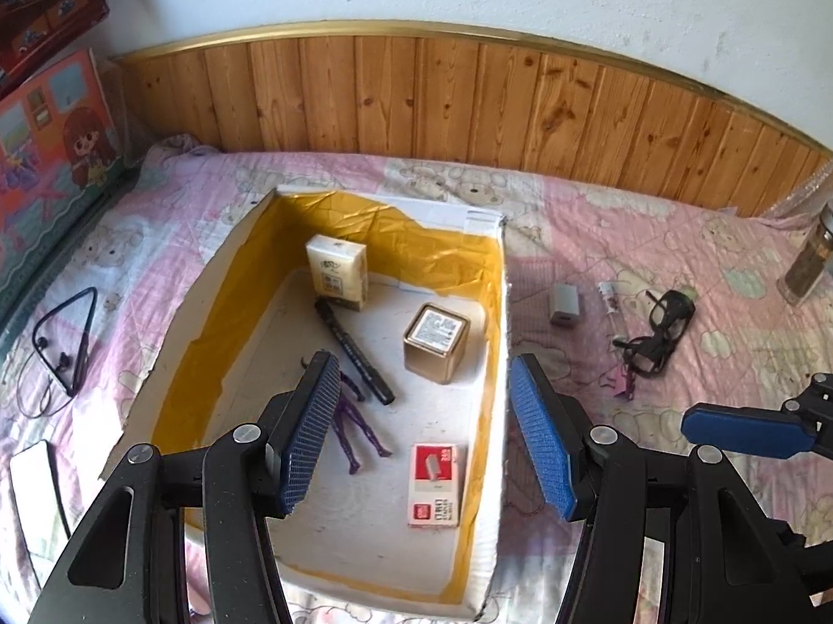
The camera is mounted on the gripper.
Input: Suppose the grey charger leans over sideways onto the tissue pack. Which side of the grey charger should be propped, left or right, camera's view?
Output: left
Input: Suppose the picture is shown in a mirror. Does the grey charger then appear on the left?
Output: yes
